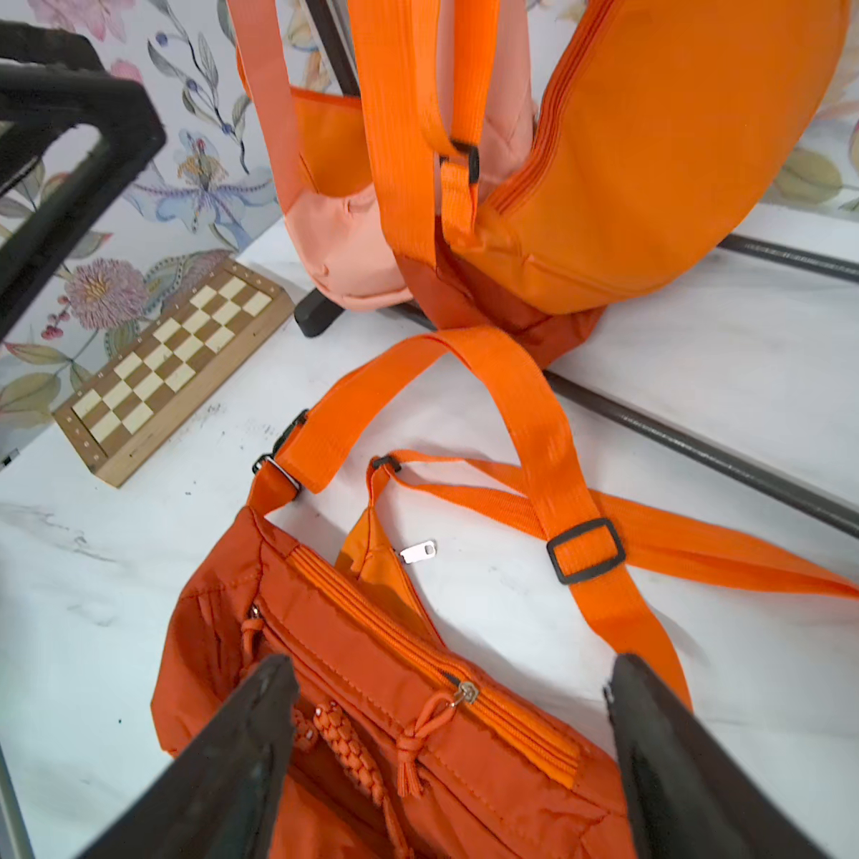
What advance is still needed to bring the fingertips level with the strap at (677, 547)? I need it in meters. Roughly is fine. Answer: 0.17
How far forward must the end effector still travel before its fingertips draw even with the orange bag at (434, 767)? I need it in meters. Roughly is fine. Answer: 0.09
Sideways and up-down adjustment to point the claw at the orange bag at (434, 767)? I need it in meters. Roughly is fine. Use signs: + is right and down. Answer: -0.01, 0.18
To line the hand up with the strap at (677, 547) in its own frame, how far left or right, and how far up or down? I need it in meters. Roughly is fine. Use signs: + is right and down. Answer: 0.14, 0.11
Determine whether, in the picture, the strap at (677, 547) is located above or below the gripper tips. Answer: above
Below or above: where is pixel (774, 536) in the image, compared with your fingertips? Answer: above
